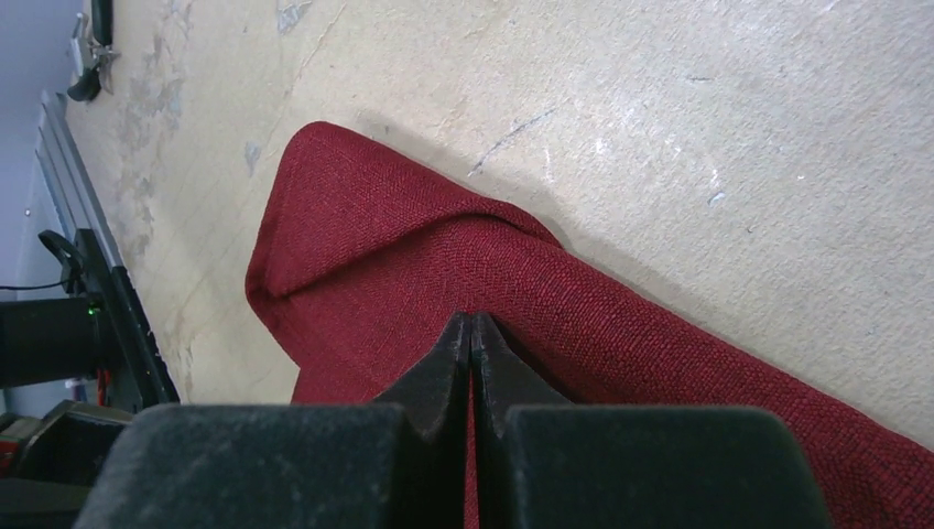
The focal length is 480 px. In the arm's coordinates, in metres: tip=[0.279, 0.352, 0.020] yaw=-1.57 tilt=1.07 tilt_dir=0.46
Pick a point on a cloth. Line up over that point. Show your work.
Cloth: pixel (390, 250)
Going straight down, the gripper lands at: (489, 319)
Error right in the picture ≈ -0.033 m
Error up in the picture ≈ 0.023 m
Picture right, in the arm's axes = (cos(yaw), sin(yaw)) = (cos(-1.57), sin(-1.57)) = (0.001, -1.000)
Picture up, in the arm's axes = (-sin(yaw), cos(yaw)) = (1.000, 0.001)
Move = error right × picture right + error up × picture up = -0.033 × (0.001, -1.000) + 0.023 × (1.000, 0.001) = (0.023, 0.033) m
Target = tip + move = (0.279, 0.352) + (0.023, 0.033) = (0.302, 0.385) m
Length of the move = √(0.023² + 0.033²) = 0.040 m
Already lined up (within 0.02 m)? 0.040 ≥ 0.02, so no
